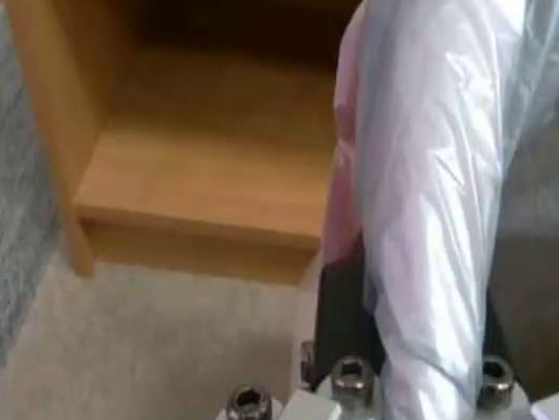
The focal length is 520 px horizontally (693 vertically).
Q1. From the camera, how far is the surface at (157, 125)?
A1. 20.2 inches

Q2. Find the distance between the surface at (299, 178) and the surface at (162, 62).
A2. 7.5 inches

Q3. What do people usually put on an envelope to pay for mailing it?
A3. A postage stamp

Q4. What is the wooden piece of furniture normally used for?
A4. Storing or displaying things

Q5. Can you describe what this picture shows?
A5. A close-up view past some metal bolts and shiny, crumpled translucent plastic shows a wooden shelf unit standing on a light carpet.

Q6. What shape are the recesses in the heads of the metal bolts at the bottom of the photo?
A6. Hexagonal

